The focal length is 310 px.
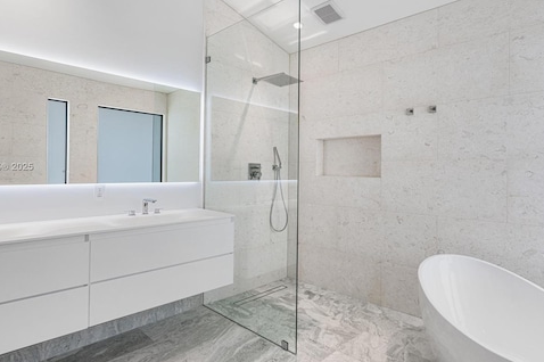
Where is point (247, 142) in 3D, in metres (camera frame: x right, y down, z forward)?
(-0.22, -0.33, 2.58)

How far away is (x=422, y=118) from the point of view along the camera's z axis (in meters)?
2.82

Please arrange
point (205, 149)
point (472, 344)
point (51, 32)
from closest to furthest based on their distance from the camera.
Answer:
1. point (472, 344)
2. point (51, 32)
3. point (205, 149)

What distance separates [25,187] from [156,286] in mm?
1016

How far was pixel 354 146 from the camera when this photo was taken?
3.42m

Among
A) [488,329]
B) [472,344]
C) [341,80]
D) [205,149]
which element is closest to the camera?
[472,344]

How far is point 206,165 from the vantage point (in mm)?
2813

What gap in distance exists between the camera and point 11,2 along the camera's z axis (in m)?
1.67

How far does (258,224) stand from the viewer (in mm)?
2612

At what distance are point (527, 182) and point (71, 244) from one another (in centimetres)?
307

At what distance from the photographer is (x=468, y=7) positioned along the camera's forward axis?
102 inches

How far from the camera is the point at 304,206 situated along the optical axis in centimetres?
366

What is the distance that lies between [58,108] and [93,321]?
1342mm

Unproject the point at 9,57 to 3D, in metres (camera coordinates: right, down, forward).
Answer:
(-1.57, -0.74, 1.69)

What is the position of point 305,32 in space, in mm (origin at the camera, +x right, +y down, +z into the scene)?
(347, -1587, 3222)

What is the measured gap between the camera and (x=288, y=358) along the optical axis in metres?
2.16

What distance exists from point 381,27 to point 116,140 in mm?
2682

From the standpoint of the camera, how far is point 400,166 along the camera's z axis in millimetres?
2955

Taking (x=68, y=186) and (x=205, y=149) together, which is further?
(x=205, y=149)

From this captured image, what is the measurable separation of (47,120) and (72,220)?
671 mm

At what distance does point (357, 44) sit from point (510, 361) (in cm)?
284

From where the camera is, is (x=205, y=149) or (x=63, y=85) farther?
(x=205, y=149)

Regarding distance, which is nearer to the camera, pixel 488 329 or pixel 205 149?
pixel 488 329
